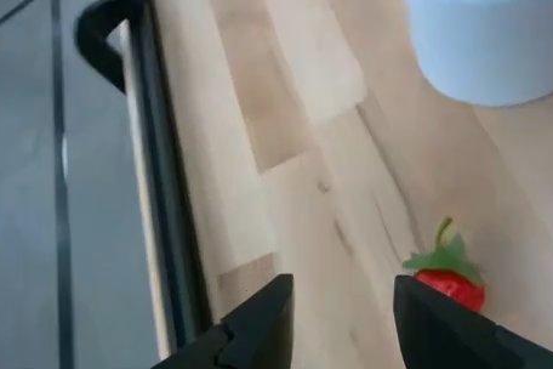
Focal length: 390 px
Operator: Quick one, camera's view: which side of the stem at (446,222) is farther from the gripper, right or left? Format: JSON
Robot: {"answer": "right"}
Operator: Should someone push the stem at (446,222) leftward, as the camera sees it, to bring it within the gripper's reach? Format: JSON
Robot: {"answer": "yes"}
